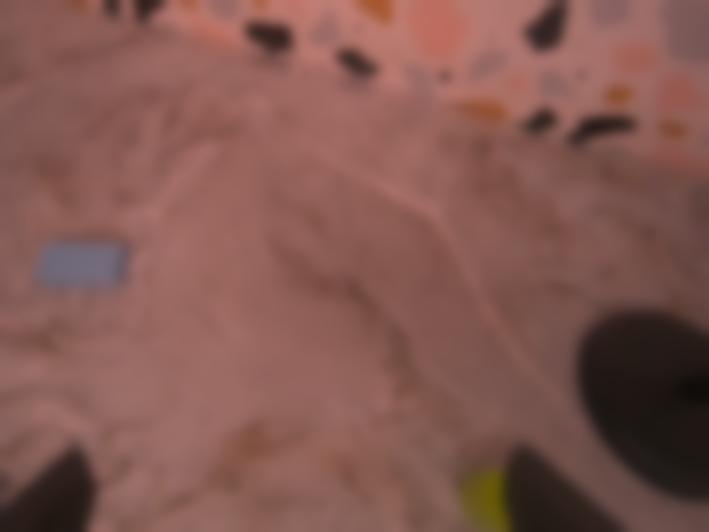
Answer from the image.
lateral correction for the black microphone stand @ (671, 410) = Right
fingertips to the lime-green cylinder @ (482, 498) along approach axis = 0.09 m
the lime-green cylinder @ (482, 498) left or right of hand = Right
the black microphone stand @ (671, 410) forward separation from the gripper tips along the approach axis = 0.13 m
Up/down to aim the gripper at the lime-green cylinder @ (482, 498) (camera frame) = Down
